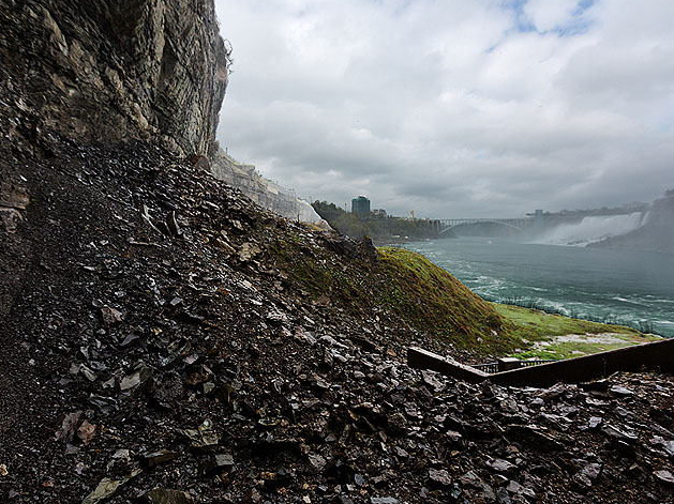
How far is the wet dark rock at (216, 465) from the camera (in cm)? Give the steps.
Endpoints: (202, 469), (234, 461)
Physical size ≈ 33.8 cm
Size in pixels = √((234 - 202)² + (469 - 461)²) = 33 px
Focal length ≈ 310 px
Distance = focal length × physical size / size in pixels = 310 × 33.8 / 33 = 317.5 cm
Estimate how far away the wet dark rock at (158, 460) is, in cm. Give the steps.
Endpoints: (141, 463), (176, 453)
Physical size ≈ 35.7 cm
Size in pixels = √((176 - 141)² + (463 - 453)²) = 36 px
Distance = focal length × physical size / size in pixels = 310 × 35.7 / 36 = 307.4 cm
